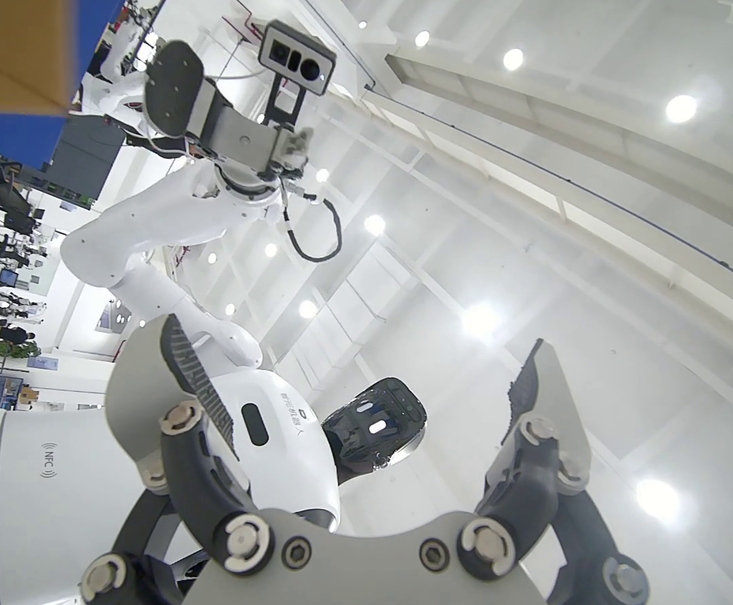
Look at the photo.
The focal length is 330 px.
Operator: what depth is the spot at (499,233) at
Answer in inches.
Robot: 176.5 inches
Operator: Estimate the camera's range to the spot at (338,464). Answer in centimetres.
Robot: 61.7 centimetres
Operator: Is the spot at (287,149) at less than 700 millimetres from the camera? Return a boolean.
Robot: true
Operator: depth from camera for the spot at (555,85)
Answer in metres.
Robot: 3.875 metres
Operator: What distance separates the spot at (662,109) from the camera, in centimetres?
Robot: 308.6 centimetres
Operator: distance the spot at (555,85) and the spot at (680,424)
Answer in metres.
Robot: 3.848 metres
